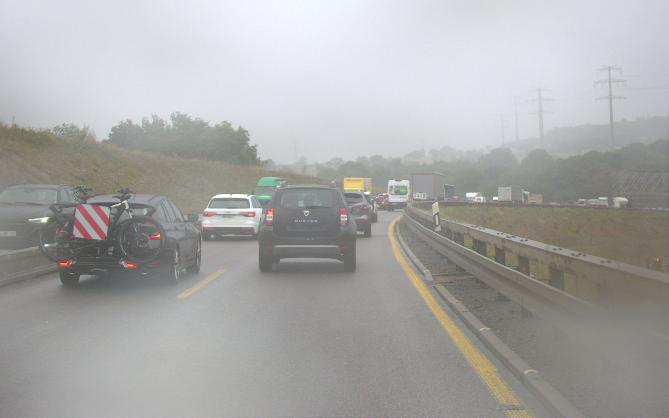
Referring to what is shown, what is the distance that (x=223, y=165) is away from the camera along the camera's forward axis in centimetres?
1727

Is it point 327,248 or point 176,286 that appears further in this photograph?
point 327,248

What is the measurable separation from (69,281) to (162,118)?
8.70ft

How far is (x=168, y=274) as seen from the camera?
17.5 m

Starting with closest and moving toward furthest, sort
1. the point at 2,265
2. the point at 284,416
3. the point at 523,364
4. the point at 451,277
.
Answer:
1. the point at 284,416
2. the point at 523,364
3. the point at 2,265
4. the point at 451,277

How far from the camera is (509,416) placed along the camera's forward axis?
8.13 meters

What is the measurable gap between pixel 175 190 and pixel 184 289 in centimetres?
143

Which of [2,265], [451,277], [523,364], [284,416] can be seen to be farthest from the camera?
[451,277]

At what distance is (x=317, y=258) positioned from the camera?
70.7 feet

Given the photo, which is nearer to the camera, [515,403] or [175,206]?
[515,403]

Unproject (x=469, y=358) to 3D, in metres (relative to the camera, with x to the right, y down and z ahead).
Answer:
(1.25, 1.39, 10.90)

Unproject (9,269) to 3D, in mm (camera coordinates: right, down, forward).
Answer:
(-4510, 893, 16698)

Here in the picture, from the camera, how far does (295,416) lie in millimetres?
8127

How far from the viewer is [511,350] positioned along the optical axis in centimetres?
1096

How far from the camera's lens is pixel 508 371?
9889 mm

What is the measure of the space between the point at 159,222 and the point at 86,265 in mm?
1198

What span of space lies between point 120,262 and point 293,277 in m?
4.66

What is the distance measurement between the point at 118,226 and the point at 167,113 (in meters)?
1.75

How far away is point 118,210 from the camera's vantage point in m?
17.1

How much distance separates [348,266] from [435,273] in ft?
5.20

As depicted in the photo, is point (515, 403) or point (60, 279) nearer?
point (515, 403)

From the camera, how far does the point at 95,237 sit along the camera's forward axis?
1701 cm

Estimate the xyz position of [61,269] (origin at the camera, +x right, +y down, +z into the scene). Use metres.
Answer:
(-3.82, 0.91, 16.86)
